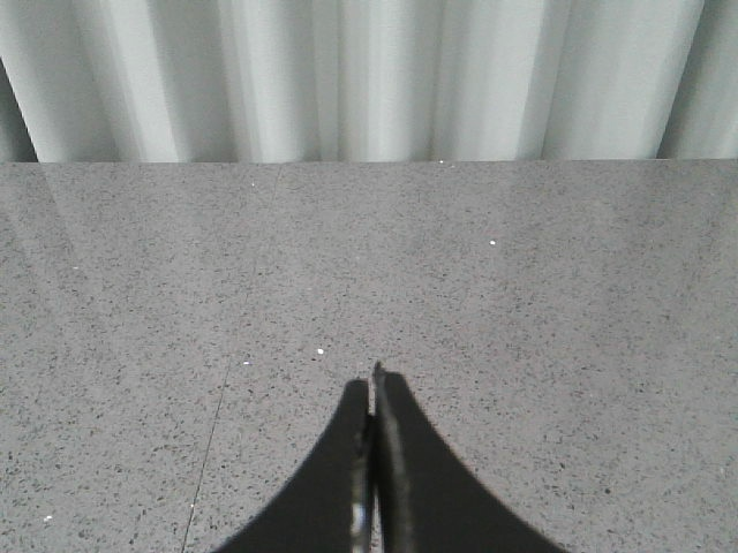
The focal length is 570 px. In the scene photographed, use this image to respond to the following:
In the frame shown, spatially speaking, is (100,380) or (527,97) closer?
(100,380)

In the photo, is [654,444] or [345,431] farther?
[654,444]

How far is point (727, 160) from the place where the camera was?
660 millimetres

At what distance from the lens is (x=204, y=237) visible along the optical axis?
0.533m

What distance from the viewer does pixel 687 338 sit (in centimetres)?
43.1

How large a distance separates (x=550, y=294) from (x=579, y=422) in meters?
0.128

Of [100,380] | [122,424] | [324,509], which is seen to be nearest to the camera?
[324,509]

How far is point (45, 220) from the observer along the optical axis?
21.88 inches

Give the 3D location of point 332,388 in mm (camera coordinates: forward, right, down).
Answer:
(390, -22, 86)

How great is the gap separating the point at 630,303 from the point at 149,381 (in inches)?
14.66

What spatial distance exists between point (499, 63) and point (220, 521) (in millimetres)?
516

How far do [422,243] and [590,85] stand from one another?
29.9 cm

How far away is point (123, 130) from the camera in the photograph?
2.184ft

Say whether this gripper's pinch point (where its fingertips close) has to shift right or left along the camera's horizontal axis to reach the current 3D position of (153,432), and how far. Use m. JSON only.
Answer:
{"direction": "left", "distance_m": 0.137}

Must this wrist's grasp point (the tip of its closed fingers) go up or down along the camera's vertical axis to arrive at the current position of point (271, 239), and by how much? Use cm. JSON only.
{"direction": "up", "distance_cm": 5.5}

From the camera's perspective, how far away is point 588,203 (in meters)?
0.585

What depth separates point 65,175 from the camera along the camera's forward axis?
625 mm

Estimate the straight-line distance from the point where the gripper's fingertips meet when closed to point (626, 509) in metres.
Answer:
0.274

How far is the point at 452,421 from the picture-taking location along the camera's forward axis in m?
0.370

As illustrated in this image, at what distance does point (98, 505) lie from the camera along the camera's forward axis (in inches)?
12.74

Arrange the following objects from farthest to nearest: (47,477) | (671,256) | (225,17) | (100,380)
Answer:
(225,17) > (671,256) > (100,380) > (47,477)

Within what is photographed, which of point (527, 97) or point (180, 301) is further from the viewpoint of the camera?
point (527, 97)

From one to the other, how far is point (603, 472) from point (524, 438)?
48 mm

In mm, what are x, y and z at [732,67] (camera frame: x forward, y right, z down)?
(625, 402, -214)

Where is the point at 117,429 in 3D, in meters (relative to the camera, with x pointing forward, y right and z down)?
(0.364, -0.158, 0.106)

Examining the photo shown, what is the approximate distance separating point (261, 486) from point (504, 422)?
15.7cm

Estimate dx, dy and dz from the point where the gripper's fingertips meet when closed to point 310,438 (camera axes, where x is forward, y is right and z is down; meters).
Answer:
(0.242, -0.037, 0.079)
